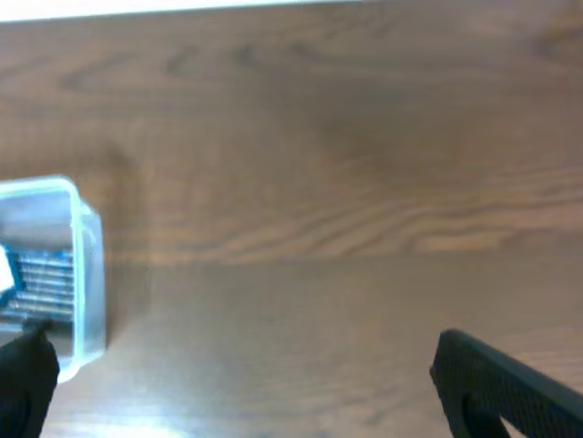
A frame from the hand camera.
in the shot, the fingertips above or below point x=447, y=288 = below
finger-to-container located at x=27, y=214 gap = 42.6 cm
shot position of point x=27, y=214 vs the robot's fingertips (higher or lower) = higher
